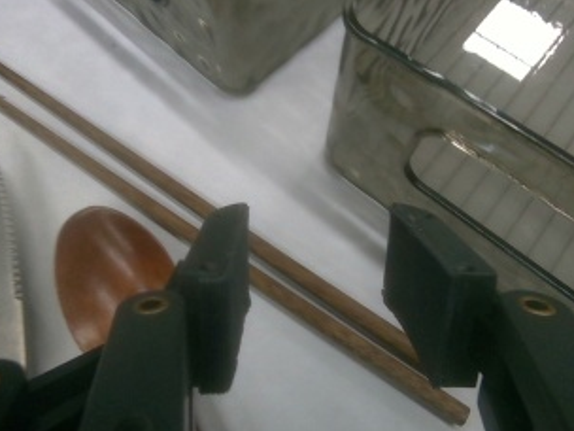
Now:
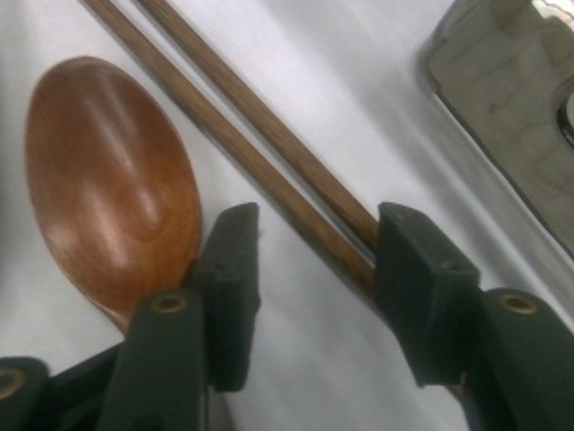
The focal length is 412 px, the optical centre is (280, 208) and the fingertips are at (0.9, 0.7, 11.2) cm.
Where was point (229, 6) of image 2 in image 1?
[184, 149]
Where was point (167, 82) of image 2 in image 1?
[148, 210]
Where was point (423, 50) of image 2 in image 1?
[325, 148]
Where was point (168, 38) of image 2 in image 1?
[145, 180]
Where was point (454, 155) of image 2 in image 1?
[367, 216]
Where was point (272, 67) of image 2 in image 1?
[222, 184]
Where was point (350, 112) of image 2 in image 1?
[284, 202]
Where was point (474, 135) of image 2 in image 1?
[377, 198]
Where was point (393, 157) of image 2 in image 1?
[323, 227]
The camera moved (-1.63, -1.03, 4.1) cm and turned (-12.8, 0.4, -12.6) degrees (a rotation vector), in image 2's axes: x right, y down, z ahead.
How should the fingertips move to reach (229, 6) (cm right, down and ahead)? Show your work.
Same point in image 1: (184, 149)
Lens distortion: small
With the camera's turn undone = (184, 149) rotated by (12.8, -0.4, 12.6) degrees = (201, 29)
Shift in x = 201 - 229 = -28 px
Pixels from centre = 201 - 280 = -79 px
Depth = (focal length × move right - pixels from centre × move ahead) / shift = (412 × (-1.63) - (-79) × 4.1) / (-28) = (-671.56 - (-323.9)) / (-28) = -347.66 / (-28) = 12.4 cm
Right of the camera = (x - centre x) × depth / focal length = (229 - 280) × 12.4 / 412 = -1.5 cm
Down from the camera = (y - centre y) × depth / focal length = (6 - 208) × 12.4 / 412 = -6.1 cm
Offset = (right, down, depth) - fingertips = (-1.5, -6.1, 12.4) - (0.9, 0.7, 11.2) = (-2.4, -6.8, 1.2) cm
Is that point where the fingertips would close? no
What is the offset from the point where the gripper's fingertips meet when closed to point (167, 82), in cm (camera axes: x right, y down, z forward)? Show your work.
Same point in image 1: (148, 210)
Lens distortion: small, but the point shifts too little to triangulate reliably
Estimated depth ≈ 12.2 cm
Right of the camera = (x - centre x) × depth / focal length = (167 - 280) × 12.2 / 412 = -3.3 cm
Down from the camera = (y - centre y) × depth / focal length = (82 - 208) × 12.2 / 412 = -3.7 cm
Offset = (right, down, depth) - fingertips = (-3.3, -3.7, 12.2) - (0.9, 0.7, 11.2) = (-4.2, -4.4, 1.0) cm
Is that point where the fingertips would close? no
